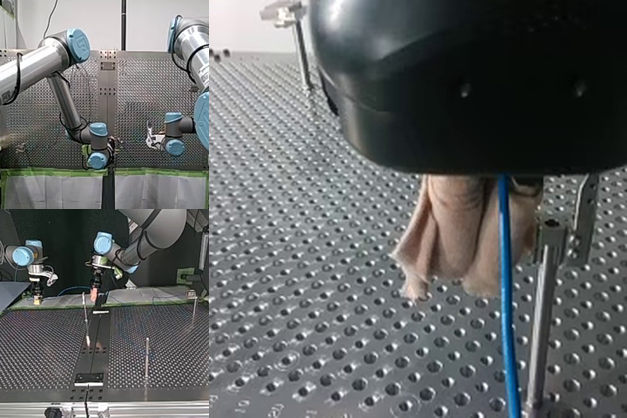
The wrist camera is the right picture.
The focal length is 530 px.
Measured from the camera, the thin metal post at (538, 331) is 9.8in away.
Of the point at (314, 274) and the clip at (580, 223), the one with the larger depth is the point at (314, 274).
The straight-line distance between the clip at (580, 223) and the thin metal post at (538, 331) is 2.6in.
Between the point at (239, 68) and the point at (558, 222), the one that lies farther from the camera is the point at (239, 68).
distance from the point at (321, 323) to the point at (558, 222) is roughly 7.7in
